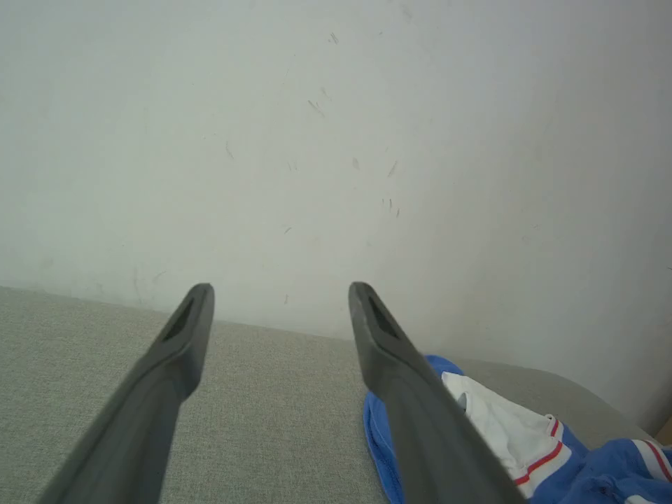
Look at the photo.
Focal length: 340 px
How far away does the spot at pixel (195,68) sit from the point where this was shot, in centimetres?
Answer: Approx. 46.3 cm.
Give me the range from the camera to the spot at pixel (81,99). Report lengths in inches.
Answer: Approx. 17.4 in.
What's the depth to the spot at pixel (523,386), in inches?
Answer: Approx. 20.6 in.
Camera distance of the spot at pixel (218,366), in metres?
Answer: Approx. 0.349 m.
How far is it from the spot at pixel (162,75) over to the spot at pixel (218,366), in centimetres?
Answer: Approx. 40.2 cm.
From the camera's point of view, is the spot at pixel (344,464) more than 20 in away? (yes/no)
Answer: No.
